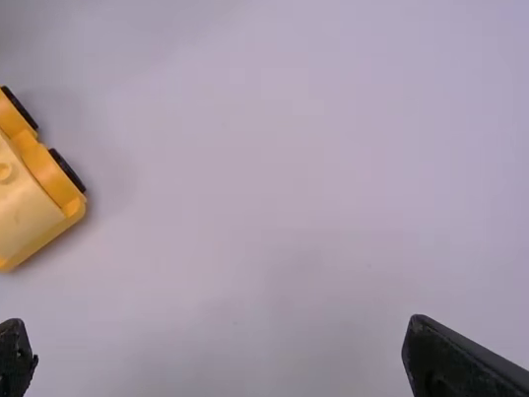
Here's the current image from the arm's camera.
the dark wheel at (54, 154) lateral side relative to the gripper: left
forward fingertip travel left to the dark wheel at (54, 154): 10.1 centimeters
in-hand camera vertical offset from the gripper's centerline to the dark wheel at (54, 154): 1.3 centimeters up
